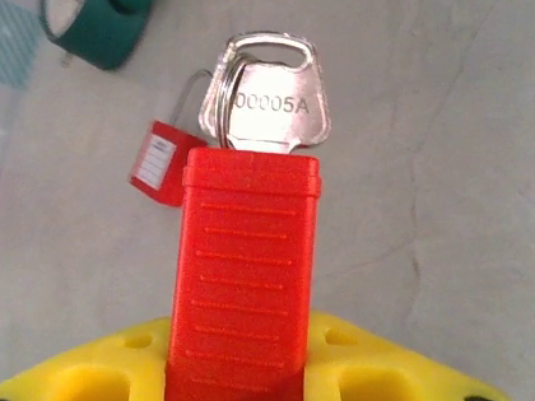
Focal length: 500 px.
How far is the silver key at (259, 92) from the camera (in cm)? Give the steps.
Real span ≈ 2.0 cm
Endpoints: (208, 92), (324, 92)
Span in the image = 324 − 208 = 116 px
Depth = focal length × real span ÷ span in the image = 500 × 2.0 ÷ 116 = 8.6 cm
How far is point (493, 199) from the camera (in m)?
0.191
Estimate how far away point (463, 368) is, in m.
0.183
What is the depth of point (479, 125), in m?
0.202
